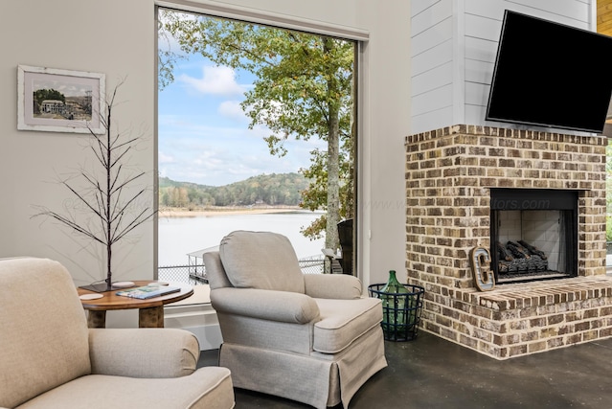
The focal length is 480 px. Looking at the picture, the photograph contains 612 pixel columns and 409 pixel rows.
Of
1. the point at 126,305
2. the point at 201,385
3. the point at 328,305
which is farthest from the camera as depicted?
the point at 328,305

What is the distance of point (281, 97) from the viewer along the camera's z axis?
3849 millimetres

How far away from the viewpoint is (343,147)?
4071mm

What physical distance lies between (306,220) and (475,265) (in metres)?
1.35

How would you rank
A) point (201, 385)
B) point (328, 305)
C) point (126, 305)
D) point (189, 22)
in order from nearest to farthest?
point (201, 385)
point (126, 305)
point (328, 305)
point (189, 22)

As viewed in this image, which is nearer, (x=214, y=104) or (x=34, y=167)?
(x=34, y=167)

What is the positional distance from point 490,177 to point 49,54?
10.2ft

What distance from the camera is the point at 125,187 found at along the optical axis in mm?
3145

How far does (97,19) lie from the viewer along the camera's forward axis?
3.06 meters

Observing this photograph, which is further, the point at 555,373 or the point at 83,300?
the point at 555,373

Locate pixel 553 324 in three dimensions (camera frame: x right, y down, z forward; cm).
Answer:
(176, 85, 342)

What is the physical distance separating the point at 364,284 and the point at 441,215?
84 centimetres

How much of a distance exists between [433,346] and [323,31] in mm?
2540

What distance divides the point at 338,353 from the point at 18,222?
6.66 feet

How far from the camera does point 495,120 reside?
3.58 m

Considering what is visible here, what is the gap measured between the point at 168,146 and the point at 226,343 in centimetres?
153

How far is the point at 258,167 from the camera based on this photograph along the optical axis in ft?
12.3

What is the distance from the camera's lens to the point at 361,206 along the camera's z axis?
4.02 m

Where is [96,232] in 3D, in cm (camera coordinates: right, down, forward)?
(-134, 18, 307)

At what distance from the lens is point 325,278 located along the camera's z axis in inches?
121

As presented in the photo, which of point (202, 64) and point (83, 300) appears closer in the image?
point (83, 300)

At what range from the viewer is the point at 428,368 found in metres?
2.98

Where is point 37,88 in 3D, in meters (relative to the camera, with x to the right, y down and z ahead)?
(-1.61, -0.70, 2.89)
